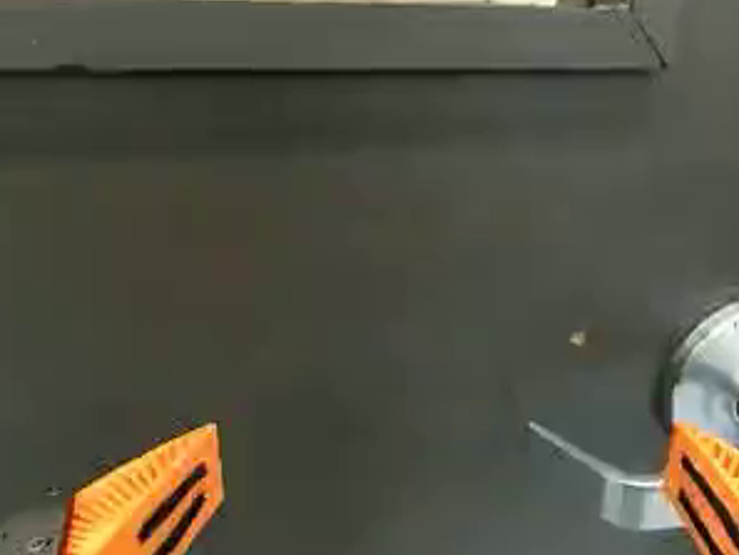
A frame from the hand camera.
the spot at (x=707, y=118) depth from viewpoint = 23.0 centimeters
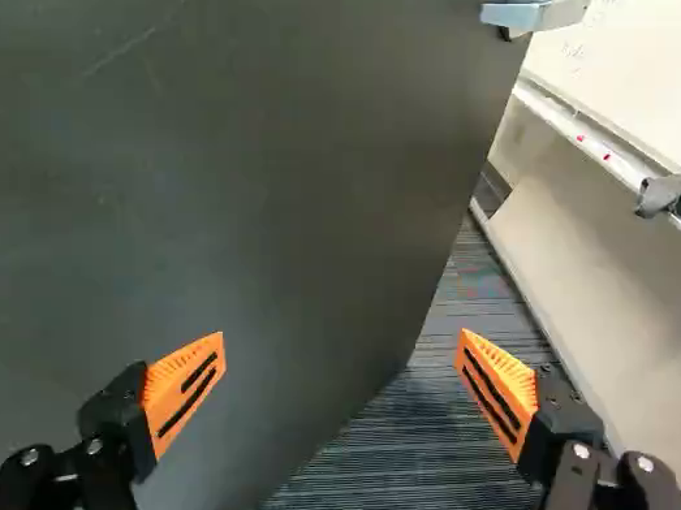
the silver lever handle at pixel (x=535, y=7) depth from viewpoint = 31.4 centimeters
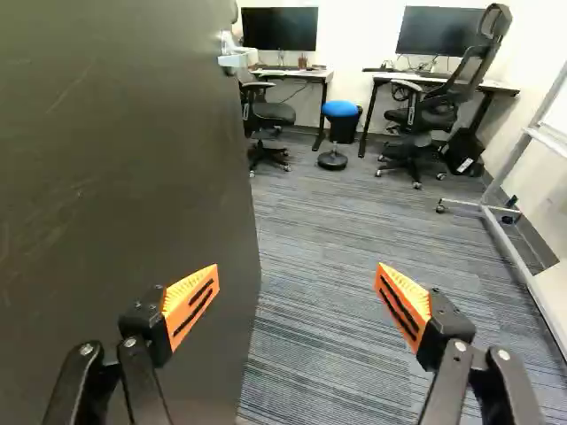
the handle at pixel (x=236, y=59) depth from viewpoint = 46.6 centimeters
